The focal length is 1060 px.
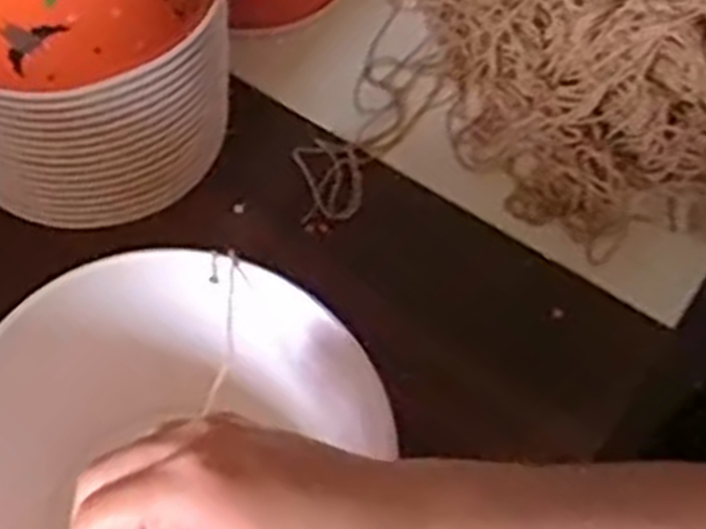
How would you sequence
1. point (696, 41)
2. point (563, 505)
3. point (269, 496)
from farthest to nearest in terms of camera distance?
1. point (696, 41)
2. point (563, 505)
3. point (269, 496)

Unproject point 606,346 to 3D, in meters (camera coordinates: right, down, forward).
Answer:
(0.135, 0.043, 0.621)

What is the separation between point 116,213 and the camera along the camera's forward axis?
60.0cm

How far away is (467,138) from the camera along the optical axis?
2.180 ft

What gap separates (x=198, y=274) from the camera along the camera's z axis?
44.8cm

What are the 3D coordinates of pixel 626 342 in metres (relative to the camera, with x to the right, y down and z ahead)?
(0.145, 0.041, 0.620)

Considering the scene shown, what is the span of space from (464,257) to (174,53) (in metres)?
0.213

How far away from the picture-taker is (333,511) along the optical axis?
1.094ft

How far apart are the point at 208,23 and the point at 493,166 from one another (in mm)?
206

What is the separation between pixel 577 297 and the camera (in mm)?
620

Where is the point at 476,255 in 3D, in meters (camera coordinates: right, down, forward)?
(0.069, -0.006, 0.635)

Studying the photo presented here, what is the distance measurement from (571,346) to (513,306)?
0.037m

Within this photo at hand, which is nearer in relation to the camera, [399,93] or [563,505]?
[563,505]

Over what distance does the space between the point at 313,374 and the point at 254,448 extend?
0.141m

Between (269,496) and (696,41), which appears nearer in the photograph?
(269,496)

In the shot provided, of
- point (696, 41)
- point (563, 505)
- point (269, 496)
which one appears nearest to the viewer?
point (269, 496)

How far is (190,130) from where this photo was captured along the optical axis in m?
0.567

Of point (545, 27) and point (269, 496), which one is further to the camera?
point (545, 27)

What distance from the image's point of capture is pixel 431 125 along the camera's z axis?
0.674 m

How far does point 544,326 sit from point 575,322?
0.053 feet

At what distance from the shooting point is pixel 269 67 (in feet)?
2.312

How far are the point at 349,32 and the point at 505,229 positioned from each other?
0.577 feet

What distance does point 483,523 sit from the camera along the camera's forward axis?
0.360 m
